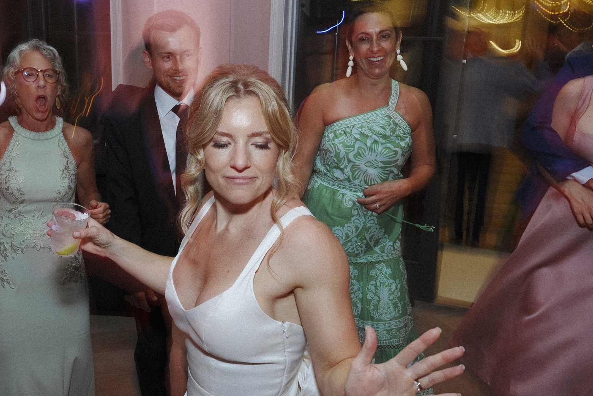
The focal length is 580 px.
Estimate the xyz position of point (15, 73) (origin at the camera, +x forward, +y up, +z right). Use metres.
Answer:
(1.34, 0.30, -0.67)

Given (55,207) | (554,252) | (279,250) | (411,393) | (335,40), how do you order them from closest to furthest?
(411,393) → (279,250) → (55,207) → (554,252) → (335,40)

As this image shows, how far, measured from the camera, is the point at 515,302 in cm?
176

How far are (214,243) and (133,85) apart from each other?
2.43 ft

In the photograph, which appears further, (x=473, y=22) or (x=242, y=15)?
(x=473, y=22)

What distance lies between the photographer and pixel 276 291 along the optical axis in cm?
90

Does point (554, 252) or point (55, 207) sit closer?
point (55, 207)

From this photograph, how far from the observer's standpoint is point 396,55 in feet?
5.84

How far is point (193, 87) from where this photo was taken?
5.13ft

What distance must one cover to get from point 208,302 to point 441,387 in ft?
5.10

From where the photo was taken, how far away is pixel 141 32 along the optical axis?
1654mm

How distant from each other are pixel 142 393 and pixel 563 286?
1.23m

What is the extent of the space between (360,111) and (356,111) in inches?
0.4

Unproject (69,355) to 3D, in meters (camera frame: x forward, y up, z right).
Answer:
(1.50, -0.42, -0.61)

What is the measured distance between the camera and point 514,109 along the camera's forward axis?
8.03ft

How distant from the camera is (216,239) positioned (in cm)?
104

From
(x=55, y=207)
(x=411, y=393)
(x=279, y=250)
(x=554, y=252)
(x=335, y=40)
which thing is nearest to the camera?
(x=411, y=393)

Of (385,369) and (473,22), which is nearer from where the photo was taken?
(385,369)

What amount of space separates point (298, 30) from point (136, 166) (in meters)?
0.82

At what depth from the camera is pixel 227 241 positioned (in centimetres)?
101

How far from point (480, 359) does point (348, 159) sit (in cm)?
77

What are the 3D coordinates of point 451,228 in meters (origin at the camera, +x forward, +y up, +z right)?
(3.04, -0.16, 0.79)

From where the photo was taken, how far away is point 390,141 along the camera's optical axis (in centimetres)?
169
